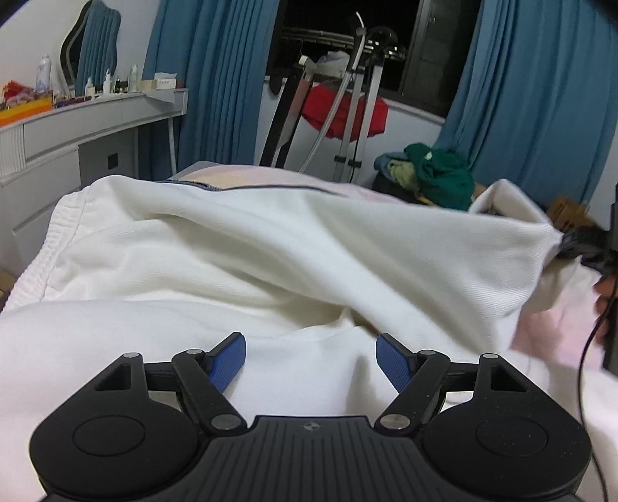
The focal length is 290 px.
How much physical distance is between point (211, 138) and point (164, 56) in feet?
2.296

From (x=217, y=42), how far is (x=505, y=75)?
5.670 feet

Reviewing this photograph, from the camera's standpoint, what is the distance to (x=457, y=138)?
1.391 m

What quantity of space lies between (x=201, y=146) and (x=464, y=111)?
1.612m

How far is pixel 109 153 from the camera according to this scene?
1.341 meters

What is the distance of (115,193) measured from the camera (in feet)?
0.862

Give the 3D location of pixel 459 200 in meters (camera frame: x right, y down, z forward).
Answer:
(0.674, -0.326, 1.180)

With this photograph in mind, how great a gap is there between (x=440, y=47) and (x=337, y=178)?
46.46 inches

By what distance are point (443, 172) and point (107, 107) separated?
5.056ft

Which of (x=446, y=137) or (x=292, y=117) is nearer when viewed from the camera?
(x=292, y=117)

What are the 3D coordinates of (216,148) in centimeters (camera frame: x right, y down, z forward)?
(-60.8, -76.6, 161.6)

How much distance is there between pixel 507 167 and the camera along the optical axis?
1428 mm

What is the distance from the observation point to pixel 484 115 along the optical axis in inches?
50.85

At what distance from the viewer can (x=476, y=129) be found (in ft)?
4.437

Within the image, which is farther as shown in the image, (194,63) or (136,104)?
(194,63)

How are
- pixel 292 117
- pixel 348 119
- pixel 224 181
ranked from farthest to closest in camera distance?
pixel 348 119
pixel 292 117
pixel 224 181

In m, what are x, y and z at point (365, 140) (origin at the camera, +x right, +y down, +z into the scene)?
(0.206, -0.521, 1.056)

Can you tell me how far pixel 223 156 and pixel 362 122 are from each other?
3.277ft

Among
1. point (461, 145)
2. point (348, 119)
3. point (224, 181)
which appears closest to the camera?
point (224, 181)

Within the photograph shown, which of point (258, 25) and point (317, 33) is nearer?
point (258, 25)

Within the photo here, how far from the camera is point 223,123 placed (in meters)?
1.535

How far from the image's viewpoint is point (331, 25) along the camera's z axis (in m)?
1.483

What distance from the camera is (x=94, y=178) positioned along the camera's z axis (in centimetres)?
127.2
